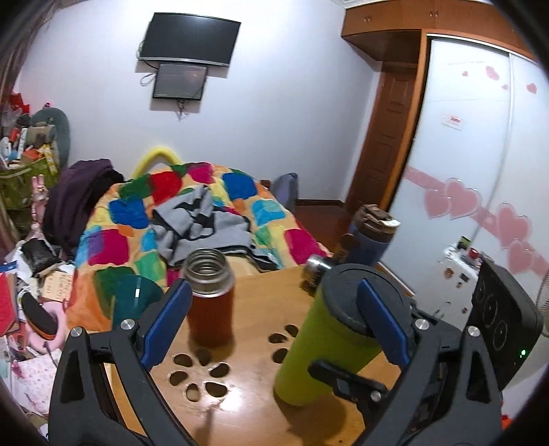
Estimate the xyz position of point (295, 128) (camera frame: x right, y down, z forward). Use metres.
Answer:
(0.216, -0.947, 1.966)

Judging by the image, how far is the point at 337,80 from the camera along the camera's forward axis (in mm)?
1854

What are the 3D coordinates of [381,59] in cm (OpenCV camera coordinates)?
(132.8, -202.4, 178.2)

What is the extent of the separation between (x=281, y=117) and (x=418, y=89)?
1.28m

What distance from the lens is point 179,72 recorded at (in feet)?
3.90

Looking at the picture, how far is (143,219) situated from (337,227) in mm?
1969

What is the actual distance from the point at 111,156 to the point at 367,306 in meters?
1.95

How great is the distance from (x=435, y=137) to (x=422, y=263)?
907mm

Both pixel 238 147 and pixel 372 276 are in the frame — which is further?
pixel 238 147

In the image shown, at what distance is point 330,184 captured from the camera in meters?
2.57

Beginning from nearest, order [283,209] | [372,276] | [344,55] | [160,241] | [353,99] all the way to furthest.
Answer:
[372,276] < [160,241] < [283,209] < [344,55] < [353,99]

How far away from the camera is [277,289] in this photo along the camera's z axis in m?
0.36

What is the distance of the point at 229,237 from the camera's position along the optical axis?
23.08 inches

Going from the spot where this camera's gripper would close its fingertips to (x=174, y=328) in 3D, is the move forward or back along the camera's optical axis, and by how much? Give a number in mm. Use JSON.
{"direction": "back", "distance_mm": 46}

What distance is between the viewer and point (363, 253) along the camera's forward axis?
349 millimetres

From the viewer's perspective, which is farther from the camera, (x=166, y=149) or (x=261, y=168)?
(x=261, y=168)

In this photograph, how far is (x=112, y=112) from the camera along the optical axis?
44.35 inches

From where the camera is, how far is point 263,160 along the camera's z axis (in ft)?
6.59

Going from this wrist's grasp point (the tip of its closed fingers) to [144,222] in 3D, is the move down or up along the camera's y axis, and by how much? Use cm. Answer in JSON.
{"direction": "up", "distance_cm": 3.5}

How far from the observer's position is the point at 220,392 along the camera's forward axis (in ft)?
0.59

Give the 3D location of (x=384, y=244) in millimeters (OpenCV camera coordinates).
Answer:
(193, 39, 332)

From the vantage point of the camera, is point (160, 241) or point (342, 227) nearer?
point (160, 241)

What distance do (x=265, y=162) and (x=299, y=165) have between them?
415 mm

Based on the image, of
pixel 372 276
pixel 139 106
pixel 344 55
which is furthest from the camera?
pixel 344 55

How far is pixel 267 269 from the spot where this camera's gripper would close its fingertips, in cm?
48.4

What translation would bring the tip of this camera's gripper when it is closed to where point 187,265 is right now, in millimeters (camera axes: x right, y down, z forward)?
(-85, 8, 61)

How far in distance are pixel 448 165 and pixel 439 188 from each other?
0.579ft
